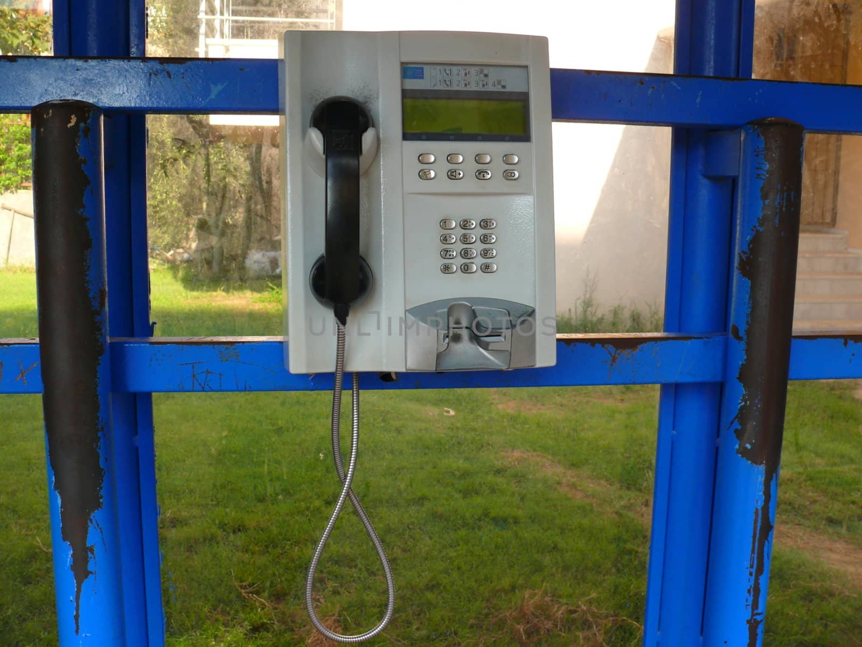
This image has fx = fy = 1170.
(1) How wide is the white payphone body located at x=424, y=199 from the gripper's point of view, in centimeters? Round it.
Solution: 26 centimeters
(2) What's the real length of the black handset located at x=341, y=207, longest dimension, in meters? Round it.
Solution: 0.21 meters
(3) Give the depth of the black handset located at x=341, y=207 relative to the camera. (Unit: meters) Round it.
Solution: 1.09 meters
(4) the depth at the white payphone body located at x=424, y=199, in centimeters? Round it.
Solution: 113 centimeters
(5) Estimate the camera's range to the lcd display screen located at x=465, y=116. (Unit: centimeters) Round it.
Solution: 114 centimeters
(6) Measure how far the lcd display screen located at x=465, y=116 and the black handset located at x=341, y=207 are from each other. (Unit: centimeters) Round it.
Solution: 16 centimeters
